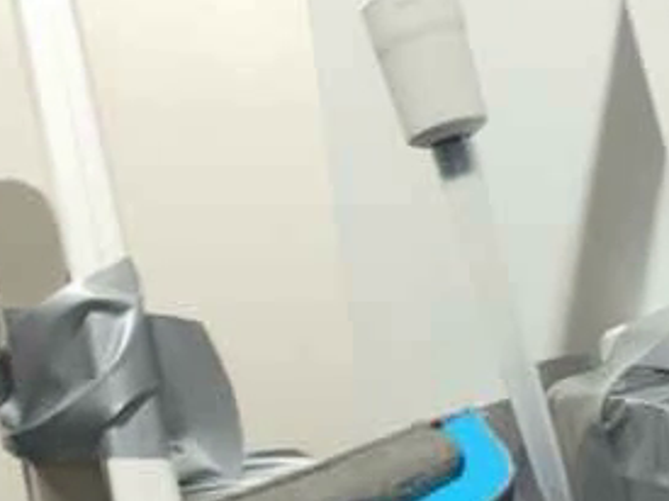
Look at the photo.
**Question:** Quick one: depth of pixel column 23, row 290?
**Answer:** 14.0 inches

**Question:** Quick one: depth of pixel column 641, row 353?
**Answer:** 21.0 inches

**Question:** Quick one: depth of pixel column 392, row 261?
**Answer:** 29.4 inches

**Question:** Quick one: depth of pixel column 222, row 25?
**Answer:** 31.1 inches

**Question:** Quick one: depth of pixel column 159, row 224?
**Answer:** 30.2 inches

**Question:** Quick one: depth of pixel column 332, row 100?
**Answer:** 30.8 inches

